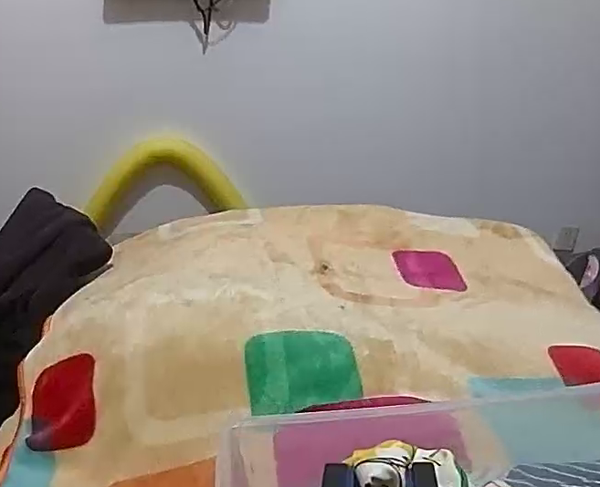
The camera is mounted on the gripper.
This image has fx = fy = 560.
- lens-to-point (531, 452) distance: 0.22 m.
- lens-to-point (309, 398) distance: 0.47 m.
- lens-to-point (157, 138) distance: 1.42 m.
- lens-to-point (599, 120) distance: 1.59 m.
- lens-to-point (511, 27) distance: 1.44 m.
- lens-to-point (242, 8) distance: 1.33 m.
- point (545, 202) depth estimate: 1.68 m.
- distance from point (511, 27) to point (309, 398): 1.35 m.
